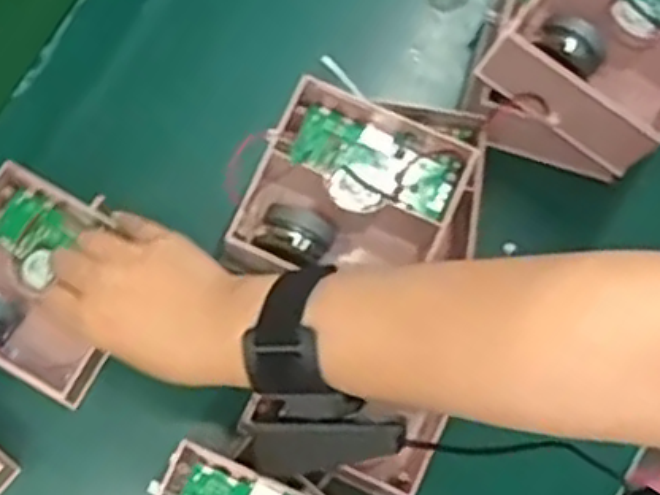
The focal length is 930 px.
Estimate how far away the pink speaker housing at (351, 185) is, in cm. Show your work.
Edge pixels: (228, 226), (472, 226)
Physical size ≈ 13.1 cm
Size in the image = 472 - 228 = 244 px
Distance from the camera = focal length · physical size / size in the image = 930 · 13.1 / 244 = 49.9 cm
